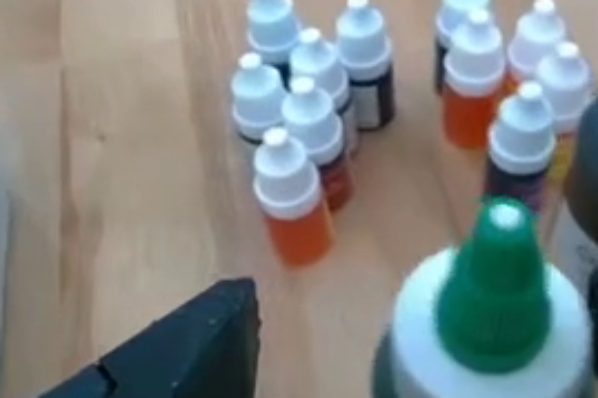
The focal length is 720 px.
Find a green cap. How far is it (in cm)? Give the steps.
Position in the image: (492, 305)
Edges: (443, 286), (543, 286)
Size in the image = 543 - 443 = 100 px
True size ≈ 1.2 cm
Distance = focal length × true size / size in the image = 720 × 1.2 / 100 = 8.6 cm
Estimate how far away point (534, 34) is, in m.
0.209
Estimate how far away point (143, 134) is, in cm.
25.4
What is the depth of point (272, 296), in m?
0.210
